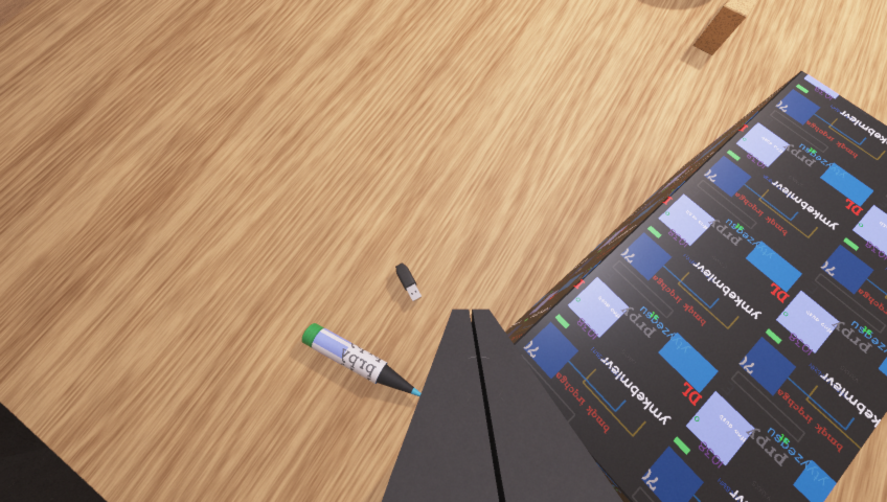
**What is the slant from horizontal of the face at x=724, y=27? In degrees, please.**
90

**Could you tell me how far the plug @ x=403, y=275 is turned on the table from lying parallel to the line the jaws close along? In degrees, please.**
61

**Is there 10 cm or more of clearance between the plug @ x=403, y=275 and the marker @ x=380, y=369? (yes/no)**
no

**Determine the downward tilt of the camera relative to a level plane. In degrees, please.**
72

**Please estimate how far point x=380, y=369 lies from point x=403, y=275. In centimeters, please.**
7

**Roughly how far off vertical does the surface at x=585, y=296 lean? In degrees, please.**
90

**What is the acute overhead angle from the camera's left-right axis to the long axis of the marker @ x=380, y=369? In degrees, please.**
27

